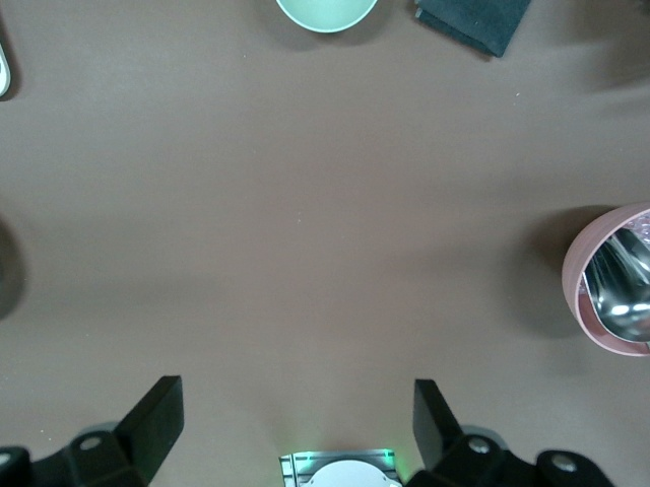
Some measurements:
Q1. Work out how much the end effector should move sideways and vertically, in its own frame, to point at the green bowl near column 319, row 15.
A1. right: 0.5 centimeters / up: 28.3 centimeters

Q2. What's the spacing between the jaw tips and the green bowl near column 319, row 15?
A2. about 41.9 centimeters

